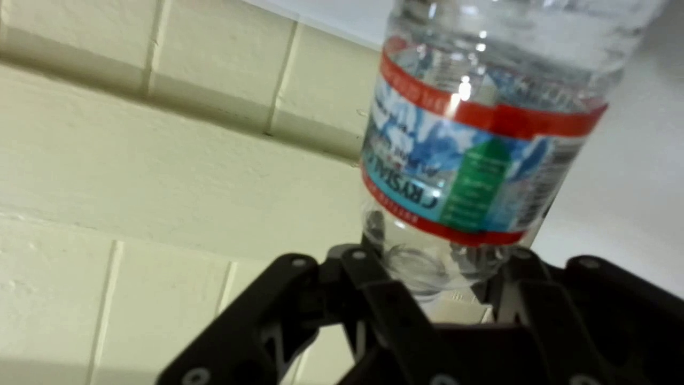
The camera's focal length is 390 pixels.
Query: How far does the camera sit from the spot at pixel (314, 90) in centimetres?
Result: ~28.1 cm.
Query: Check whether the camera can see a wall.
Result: Yes.
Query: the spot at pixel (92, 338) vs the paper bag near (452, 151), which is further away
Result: I can't see the paper bag here.
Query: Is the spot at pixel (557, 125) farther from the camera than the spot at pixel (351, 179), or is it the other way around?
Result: The spot at pixel (351, 179).
